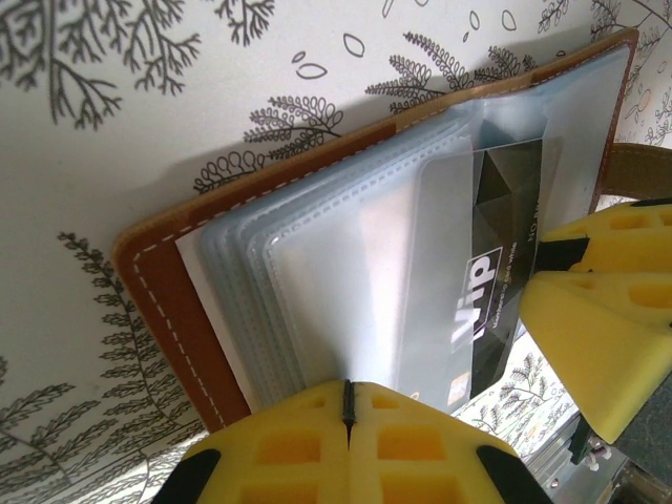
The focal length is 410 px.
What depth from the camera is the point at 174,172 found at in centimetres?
6.5

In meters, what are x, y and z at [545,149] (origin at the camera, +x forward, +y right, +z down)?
(0.111, 0.056, -0.028)

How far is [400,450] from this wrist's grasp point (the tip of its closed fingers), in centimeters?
2.4

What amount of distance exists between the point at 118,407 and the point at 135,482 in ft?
0.070

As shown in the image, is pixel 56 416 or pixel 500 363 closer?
pixel 56 416

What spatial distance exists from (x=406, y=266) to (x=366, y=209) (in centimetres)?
2.0

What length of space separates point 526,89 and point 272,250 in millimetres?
80

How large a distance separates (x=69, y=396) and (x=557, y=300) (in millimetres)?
110

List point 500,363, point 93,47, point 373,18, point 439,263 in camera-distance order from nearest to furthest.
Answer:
point 93,47
point 373,18
point 439,263
point 500,363

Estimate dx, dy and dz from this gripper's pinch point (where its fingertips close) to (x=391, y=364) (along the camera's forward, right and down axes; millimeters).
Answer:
(8, 11, -7)

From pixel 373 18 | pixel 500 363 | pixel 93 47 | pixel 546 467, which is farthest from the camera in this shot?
pixel 546 467

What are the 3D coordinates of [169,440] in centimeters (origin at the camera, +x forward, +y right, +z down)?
(8.6, -3.6, 4.0)

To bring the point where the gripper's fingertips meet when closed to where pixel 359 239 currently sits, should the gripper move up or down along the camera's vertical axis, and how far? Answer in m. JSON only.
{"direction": "up", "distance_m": 0.037}

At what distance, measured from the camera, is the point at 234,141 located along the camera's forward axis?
0.069 meters

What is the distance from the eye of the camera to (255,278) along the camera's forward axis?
0.225ft

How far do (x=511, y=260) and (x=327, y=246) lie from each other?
68mm

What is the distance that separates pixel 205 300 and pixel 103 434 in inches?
1.31

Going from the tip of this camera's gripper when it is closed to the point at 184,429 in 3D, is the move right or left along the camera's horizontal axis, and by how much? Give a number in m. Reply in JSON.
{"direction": "left", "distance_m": 0.035}

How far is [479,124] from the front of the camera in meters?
0.090

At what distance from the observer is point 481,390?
0.140 m

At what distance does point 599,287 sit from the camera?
10.1cm

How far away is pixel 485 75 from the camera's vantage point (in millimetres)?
101

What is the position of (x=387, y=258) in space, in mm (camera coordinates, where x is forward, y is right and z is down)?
(86, 10, 1)

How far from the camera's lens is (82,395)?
0.070 m

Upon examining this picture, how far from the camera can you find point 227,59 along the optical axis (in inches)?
2.49

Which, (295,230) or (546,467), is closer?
(295,230)

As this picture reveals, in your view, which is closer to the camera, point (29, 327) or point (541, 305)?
point (29, 327)
